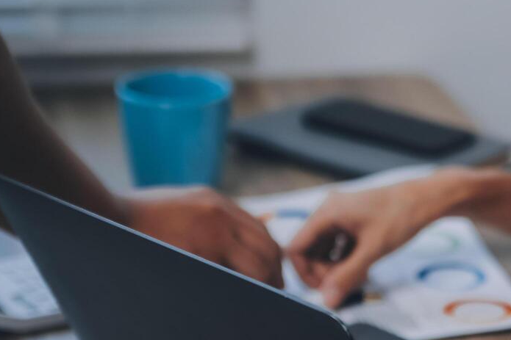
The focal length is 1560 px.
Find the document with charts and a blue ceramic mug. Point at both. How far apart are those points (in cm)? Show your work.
Document with charts: pixel (412, 272), depth ≈ 111.3 cm
Blue ceramic mug: pixel (174, 125), depth ≈ 117.8 cm
Difference across the image ≈ 21.1 cm
Depth difference = 117.8 - 111.3 = 6.5 cm
Straight-line distance = sqrt(difference across the image^2 + depth difference^2) = sqrt(21.1^2 + 6.5^2) = 22.1 cm
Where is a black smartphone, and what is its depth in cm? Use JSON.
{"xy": [385, 128], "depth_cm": 132.9}
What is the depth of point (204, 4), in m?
1.520
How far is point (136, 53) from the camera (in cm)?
150.8
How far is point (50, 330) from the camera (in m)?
1.006
